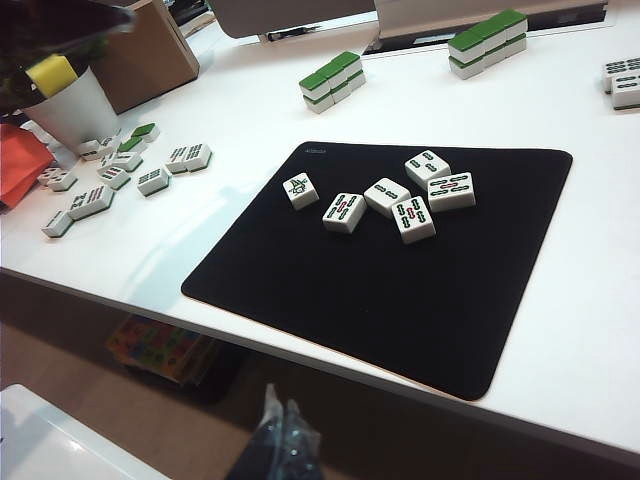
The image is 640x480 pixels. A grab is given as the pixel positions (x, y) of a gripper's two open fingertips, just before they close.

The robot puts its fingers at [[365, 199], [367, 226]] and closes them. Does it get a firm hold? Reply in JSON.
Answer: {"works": true}

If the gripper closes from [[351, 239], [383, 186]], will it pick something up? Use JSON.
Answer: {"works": true}

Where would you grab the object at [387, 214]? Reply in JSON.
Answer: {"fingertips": [[309, 236], [375, 227]]}

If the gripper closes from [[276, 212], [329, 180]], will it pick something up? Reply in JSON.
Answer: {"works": true}

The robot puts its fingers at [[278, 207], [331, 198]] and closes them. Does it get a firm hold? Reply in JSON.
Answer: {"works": true}

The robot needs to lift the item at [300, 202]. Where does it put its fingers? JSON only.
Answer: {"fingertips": [[284, 206], [322, 187]]}

